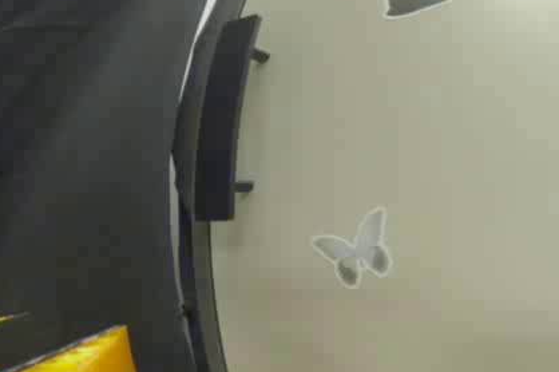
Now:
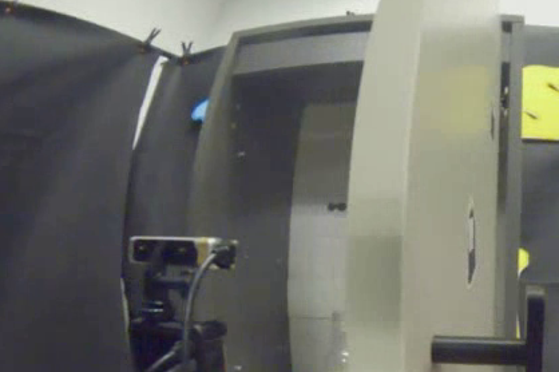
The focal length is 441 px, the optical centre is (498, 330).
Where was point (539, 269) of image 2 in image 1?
out of view
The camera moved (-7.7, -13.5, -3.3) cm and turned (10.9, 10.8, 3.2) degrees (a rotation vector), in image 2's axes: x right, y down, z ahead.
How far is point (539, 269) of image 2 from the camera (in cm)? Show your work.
In image 1: out of view, so can't triangulate
Depth by eye ≈ 104.8 cm
